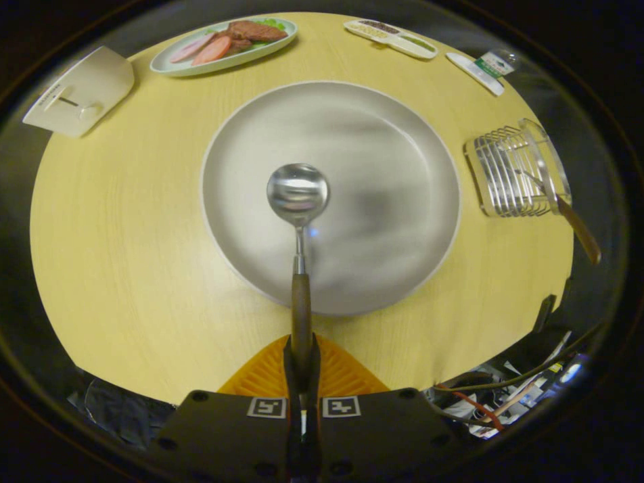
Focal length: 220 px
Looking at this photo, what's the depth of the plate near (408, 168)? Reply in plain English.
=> Along the camera's viewing axis, the plate near (408, 168) is 190 mm out.
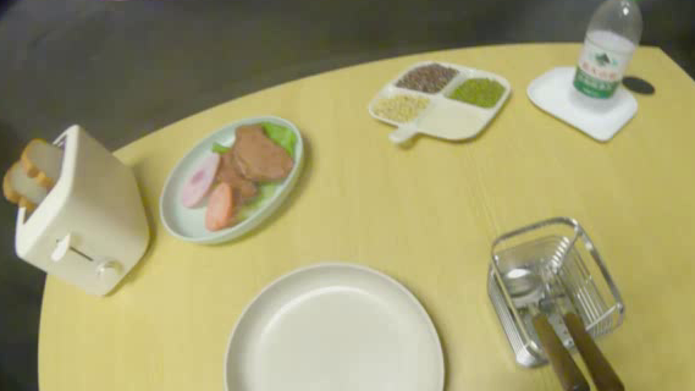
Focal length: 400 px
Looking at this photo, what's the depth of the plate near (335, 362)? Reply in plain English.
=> Along the camera's viewing axis, the plate near (335, 362) is 336 mm out.
